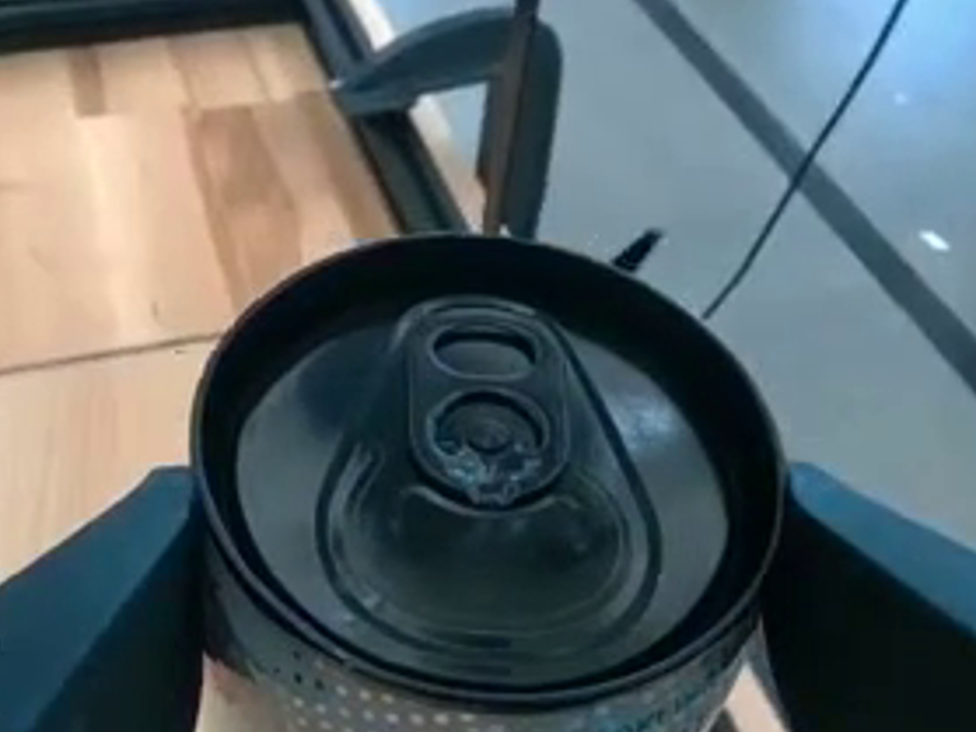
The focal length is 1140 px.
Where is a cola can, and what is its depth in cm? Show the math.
Pixel: (488, 464)
Edges: (211, 586), (760, 586)
Span in pixels = 760 - 211 = 549 px
Real span ≈ 4.6 cm
Depth = focal length × real span / span in pixels = 1140 × 4.6 / 549 = 9.6 cm
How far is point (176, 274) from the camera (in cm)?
41.1
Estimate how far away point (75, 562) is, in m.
0.083
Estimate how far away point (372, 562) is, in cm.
9.5
